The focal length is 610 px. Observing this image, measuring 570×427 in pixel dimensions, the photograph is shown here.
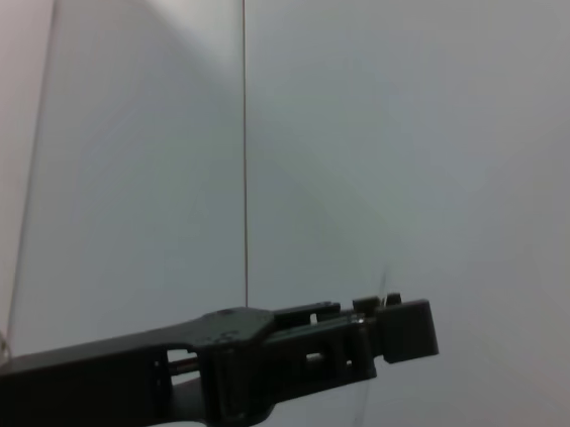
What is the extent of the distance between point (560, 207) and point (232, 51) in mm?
427

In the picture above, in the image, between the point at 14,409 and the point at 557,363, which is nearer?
the point at 14,409

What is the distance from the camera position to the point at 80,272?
2.559 feet

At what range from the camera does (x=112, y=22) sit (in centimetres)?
89.0

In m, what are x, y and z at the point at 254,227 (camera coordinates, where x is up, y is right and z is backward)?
(-0.015, -0.033, -0.662)

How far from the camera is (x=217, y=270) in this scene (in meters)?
0.670

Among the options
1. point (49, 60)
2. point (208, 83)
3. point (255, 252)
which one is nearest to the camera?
point (255, 252)

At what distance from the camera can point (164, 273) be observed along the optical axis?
709 mm

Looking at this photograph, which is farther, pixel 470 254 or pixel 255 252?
pixel 255 252

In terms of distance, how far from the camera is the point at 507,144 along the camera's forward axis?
0.548 metres

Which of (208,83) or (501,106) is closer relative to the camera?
(501,106)

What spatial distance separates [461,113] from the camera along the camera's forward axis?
578mm

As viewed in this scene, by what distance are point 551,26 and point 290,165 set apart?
281 mm

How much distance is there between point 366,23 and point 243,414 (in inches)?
21.58

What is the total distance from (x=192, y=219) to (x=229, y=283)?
0.099m

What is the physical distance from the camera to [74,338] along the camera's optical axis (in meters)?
0.754

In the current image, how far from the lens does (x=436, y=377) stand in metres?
0.520

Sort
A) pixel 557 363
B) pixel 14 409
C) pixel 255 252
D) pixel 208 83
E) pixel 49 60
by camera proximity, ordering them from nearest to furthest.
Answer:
pixel 14 409
pixel 557 363
pixel 255 252
pixel 208 83
pixel 49 60

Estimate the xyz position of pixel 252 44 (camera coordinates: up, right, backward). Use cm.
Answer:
(20.5, -4.0, -74.3)

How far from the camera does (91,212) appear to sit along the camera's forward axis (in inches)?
31.53

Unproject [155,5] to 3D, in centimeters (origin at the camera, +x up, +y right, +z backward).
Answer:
(29.0, -18.1, -85.5)

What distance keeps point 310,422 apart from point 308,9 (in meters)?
0.454

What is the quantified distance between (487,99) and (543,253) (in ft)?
0.505
